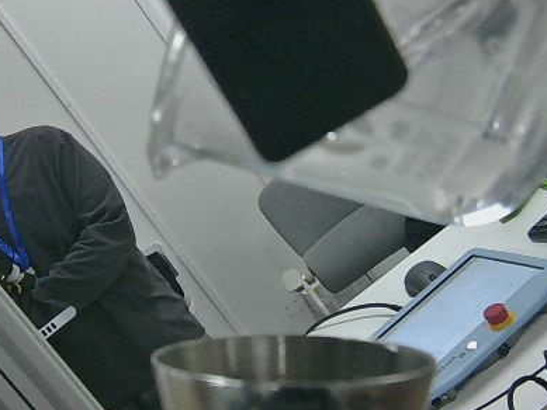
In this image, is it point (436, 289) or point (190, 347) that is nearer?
point (190, 347)

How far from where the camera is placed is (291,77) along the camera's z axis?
0.490ft

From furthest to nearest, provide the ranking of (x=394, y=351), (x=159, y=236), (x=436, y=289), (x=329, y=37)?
1. (x=159, y=236)
2. (x=436, y=289)
3. (x=394, y=351)
4. (x=329, y=37)

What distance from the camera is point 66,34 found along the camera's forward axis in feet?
7.39

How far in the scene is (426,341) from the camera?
0.91 meters

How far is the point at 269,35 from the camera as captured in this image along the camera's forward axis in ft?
0.48

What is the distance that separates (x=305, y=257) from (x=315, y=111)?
1.95 m

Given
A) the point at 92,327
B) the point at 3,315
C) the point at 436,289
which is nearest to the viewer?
the point at 3,315

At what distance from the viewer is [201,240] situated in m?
2.40

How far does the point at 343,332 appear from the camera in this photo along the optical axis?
1149mm

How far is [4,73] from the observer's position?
2.21 metres

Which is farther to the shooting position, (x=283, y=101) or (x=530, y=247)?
(x=530, y=247)

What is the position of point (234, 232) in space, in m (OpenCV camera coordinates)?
(-0.147, 0.102, 2.432)

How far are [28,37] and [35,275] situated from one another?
117.3 cm

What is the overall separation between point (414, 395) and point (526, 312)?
0.70 meters

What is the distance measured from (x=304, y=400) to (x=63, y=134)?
1.40 meters

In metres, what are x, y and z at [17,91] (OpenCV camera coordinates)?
(-0.881, -0.391, 2.222)

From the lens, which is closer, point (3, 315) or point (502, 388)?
point (3, 315)

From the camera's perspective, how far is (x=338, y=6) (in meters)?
0.14

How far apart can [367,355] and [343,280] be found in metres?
1.77

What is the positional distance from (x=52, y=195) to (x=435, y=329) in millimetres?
873

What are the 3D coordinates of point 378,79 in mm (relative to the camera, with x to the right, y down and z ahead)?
(23, -28, 148)

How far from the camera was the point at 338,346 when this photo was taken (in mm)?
330
